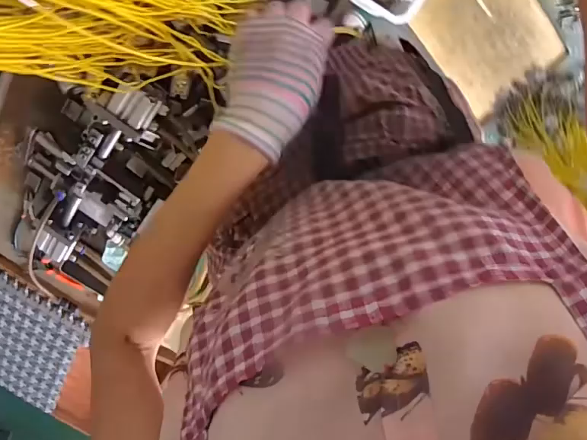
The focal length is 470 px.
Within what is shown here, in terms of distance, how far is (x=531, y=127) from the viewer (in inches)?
42.56

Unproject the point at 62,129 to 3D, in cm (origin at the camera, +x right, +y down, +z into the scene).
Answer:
(-35.9, -12.7, 65.4)

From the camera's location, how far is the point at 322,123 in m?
0.427

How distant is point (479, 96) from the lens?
1.430 meters

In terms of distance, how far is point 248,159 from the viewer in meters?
0.370

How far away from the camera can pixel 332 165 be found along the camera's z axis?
423mm

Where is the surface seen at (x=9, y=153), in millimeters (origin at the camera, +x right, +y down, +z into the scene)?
(-483, -92, 686)

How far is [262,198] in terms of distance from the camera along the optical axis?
0.446m

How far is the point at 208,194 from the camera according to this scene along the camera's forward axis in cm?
36.9

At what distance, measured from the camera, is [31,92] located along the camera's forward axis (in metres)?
0.665

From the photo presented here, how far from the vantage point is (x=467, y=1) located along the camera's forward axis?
4.038 feet
